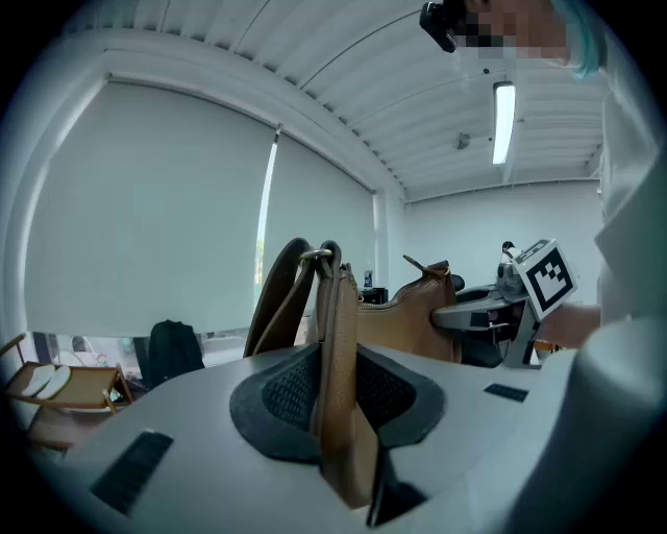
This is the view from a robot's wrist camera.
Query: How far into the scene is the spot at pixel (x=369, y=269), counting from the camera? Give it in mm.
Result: The spot at pixel (x=369, y=269) sits about 1260 mm away.
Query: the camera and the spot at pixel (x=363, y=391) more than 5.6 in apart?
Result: nope
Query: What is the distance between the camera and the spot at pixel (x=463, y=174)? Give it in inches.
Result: 89.3 in or so.
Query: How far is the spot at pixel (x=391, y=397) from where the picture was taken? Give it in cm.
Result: The depth is 6.2 cm.
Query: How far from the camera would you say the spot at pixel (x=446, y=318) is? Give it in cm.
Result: Depth: 15.9 cm.
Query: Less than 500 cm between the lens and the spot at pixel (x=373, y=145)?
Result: yep
